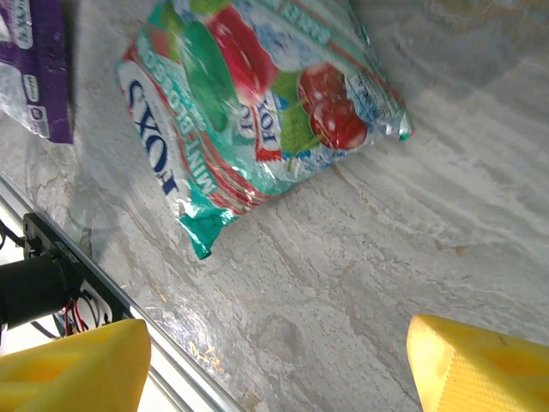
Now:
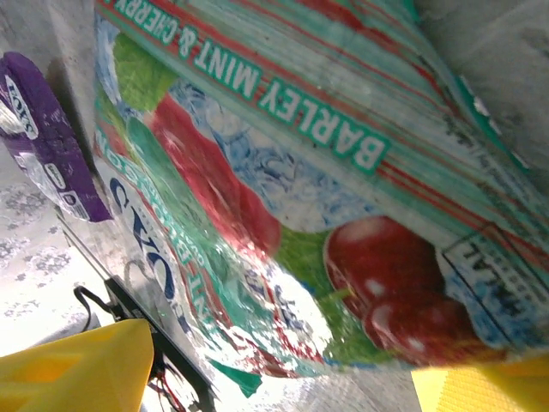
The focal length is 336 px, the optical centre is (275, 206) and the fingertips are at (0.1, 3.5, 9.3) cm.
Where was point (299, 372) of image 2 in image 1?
[259, 186]
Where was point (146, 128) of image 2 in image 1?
[203, 26]
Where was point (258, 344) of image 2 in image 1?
[237, 167]
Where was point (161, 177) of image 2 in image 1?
[199, 59]
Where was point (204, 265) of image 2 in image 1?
[205, 129]
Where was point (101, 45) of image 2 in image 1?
out of view
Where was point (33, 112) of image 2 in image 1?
[33, 26]
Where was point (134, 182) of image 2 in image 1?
[158, 78]
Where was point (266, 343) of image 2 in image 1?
[244, 163]
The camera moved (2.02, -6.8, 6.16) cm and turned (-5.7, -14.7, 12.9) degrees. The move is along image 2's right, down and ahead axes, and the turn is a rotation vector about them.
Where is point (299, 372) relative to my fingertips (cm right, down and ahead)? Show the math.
Match in image 1: (259, 186)
Lens distortion: small
With the camera's turn undone = (259, 186) rotated by (5.7, 14.7, -12.9) degrees = (338, 146)
Disparity in y = 146 - 372 = -226 px
Pixels from centre = 146 - 206 = -60 px
Depth = (focal length · move down - pixels from centre · move ahead) / disparity = (336 · (-6.8) - (-60) · 6.16) / (-226) = (-2284.8 - (-369.6)) / (-226) = -1915.2 / (-226) = 8.5 cm
Right of the camera = (x - centre x) · depth / focal length = (299 - 275) · 8.5 / 336 = 0.6 cm
Down from the camera = (y - centre y) · depth / focal length = (372 - 206) · 8.5 / 336 = 4.2 cm
From the fingertips = (right, down, depth) - fingertips = (0.6, 4.2, 8.5) - (0.1, 3.5, 9.3) = (0.5, 0.7, -0.8) cm
Between the fingers? yes
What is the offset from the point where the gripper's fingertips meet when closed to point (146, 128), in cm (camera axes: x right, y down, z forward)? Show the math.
Match in image 1: (203, 26)
Lens distortion: small
With the camera's turn undone = (203, 26) rotated by (5.7, 14.7, -12.9) degrees = (245, 0)
Disparity in y = 0 - 128 = -128 px
Pixels from centre = 0 - 206 = -206 px
Depth = (focal length · move down - pixels from centre · move ahead) / disparity = (336 · (-6.8) - (-206) · 6.16) / (-128) = (-2284.8 - (-1268.96)) / (-128) = -1015.84 / (-128) = 7.9 cm
Right of the camera = (x - centre x) · depth / focal length = (146 - 275) · 7.9 / 336 = -3.0 cm
Down from the camera = (y - centre y) · depth / focal length = (128 - 206) · 7.9 / 336 = -1.8 cm
From the fingertips = (right, down, depth) - fingertips = (-3.0, -1.8, 7.9) - (0.1, 3.5, 9.3) = (-3.1, -5.3, -1.4) cm
Between the fingers? no
